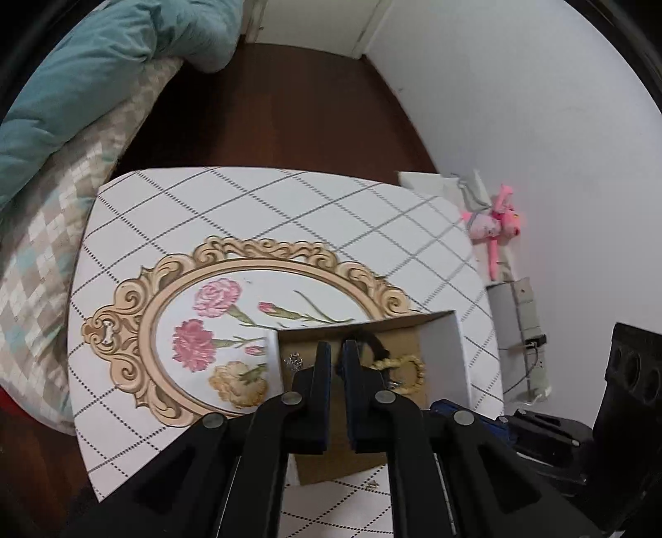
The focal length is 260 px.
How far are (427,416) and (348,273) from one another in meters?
0.215

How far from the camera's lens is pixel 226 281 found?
9.24 inches

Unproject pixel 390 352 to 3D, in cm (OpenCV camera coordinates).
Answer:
(6.2, 7.8, 26.4)

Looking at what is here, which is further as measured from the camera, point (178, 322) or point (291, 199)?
point (291, 199)

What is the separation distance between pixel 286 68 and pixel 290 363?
1.660m

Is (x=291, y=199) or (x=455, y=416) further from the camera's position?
(x=291, y=199)

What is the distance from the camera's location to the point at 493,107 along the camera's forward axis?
64.8 cm

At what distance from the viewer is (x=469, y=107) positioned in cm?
76.1

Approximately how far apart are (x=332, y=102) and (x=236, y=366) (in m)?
1.357

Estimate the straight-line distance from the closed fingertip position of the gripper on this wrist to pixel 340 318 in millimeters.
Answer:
132

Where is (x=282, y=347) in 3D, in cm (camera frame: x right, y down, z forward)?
(-4.7, 6.0, 22.5)

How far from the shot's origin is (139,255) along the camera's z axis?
208mm

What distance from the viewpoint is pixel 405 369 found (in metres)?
0.265

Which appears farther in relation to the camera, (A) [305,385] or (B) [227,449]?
(A) [305,385]

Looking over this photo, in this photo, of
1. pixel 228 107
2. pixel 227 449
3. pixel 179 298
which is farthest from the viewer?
pixel 228 107

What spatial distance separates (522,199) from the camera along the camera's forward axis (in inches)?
25.26

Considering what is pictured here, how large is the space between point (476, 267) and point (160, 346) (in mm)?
440

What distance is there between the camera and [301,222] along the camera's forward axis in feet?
0.931

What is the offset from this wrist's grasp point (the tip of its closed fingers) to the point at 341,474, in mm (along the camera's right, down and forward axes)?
(6, 109, 19)

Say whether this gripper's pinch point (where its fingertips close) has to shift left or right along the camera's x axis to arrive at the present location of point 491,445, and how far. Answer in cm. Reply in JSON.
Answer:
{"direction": "right", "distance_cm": 4.8}

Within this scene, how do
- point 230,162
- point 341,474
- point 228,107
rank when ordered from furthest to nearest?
point 228,107, point 230,162, point 341,474

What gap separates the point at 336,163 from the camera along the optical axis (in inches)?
36.86

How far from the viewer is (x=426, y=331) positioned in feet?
0.900

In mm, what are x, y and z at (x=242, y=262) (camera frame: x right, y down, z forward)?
(-93, -19, 246)

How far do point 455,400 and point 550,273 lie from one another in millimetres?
671

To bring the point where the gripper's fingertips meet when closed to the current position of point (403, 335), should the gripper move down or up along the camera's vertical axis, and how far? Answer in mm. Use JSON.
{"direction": "down", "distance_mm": 27}

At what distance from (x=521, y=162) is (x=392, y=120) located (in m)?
0.858
